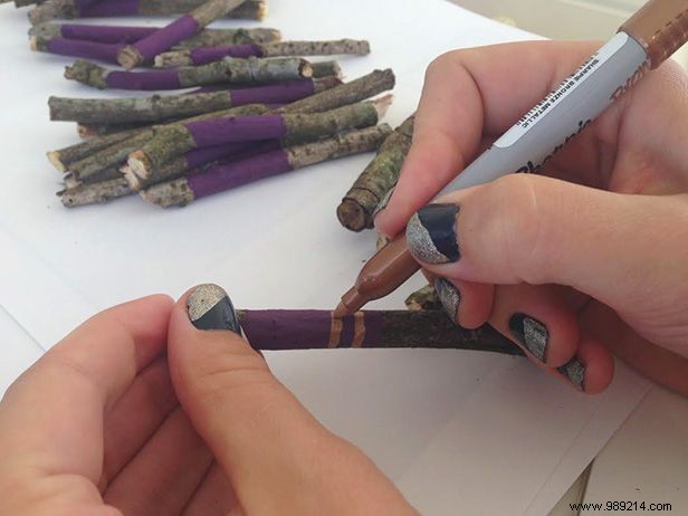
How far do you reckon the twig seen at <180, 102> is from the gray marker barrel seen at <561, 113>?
About 0.126 m, straight-line.
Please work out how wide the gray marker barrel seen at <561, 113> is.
I'd say 0.010 m.
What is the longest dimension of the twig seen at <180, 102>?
About 0.083 m.
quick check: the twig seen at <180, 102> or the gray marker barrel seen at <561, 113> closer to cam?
The gray marker barrel sits closer.
